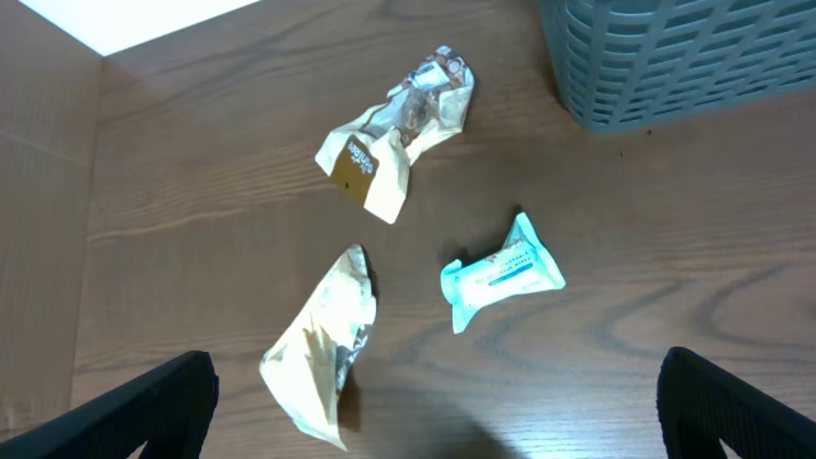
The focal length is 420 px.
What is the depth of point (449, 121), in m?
0.483
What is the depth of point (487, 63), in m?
0.521
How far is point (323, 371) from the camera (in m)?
0.437
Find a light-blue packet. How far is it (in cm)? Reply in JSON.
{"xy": [519, 272], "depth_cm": 41.2}
